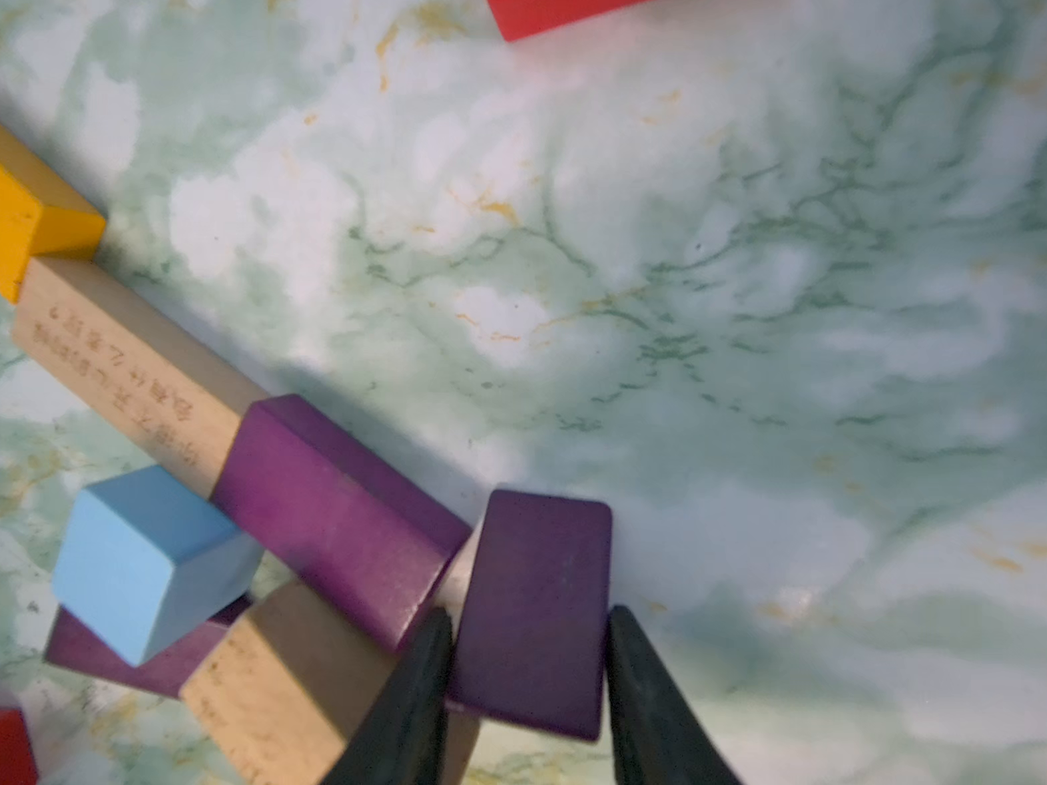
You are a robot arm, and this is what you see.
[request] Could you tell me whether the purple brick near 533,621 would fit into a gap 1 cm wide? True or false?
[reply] false
